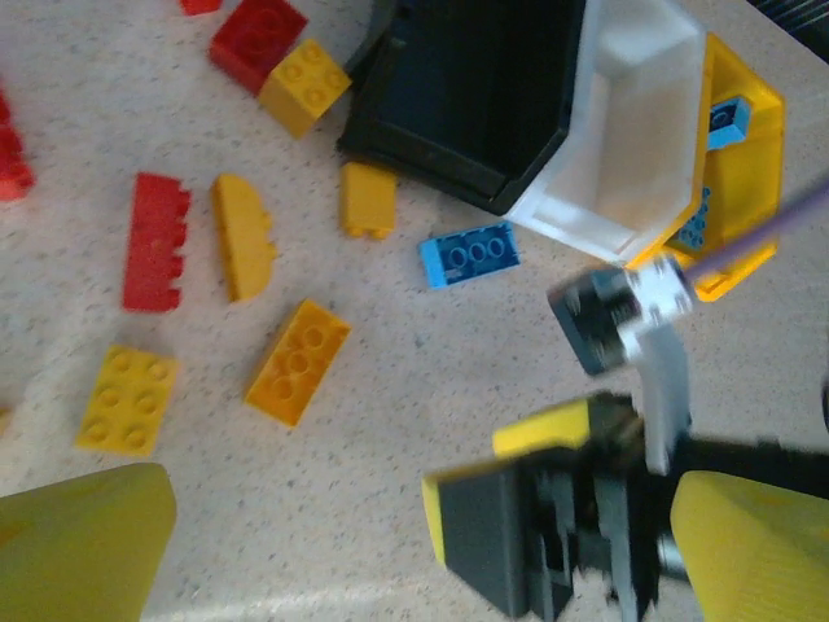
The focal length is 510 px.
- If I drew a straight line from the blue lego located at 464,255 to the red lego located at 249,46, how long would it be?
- 17.1 cm
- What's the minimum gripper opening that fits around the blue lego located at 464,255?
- 3.1 cm
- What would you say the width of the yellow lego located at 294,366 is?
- 3.1 cm
